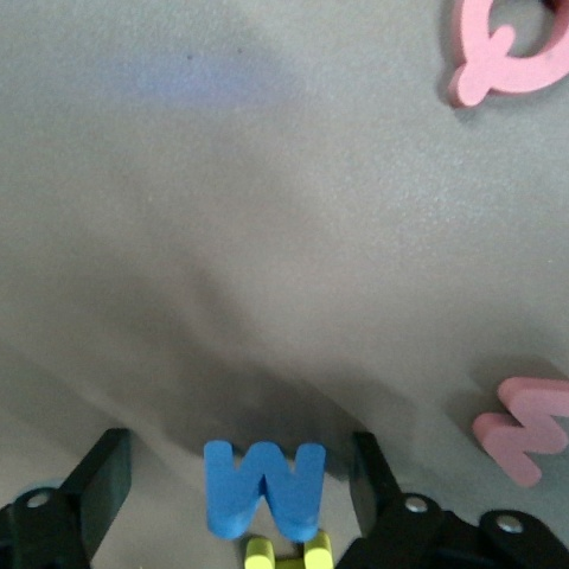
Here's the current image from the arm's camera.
Distance and direction, both horizontal and vertical, from the gripper's aim to the pink q-shaped letter (mm)? Number only. Count right and up as positive.
Answer: (63, 119)
